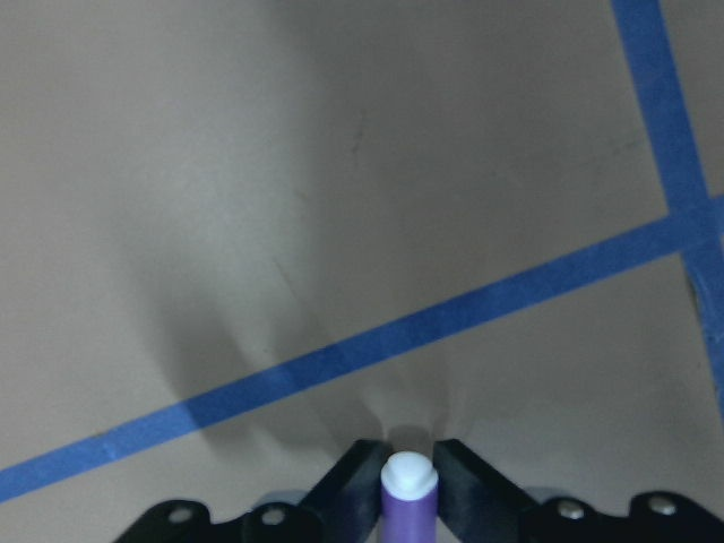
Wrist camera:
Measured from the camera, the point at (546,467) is 0.153 meters away.
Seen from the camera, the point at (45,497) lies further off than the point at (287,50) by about 0.038 meters.
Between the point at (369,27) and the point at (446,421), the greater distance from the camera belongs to the point at (446,421).
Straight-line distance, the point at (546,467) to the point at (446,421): 0.034 meters.
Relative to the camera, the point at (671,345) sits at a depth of 0.141 meters.
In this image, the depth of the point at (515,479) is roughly 0.154 meters.
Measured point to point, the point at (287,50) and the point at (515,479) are 0.132 meters apart.
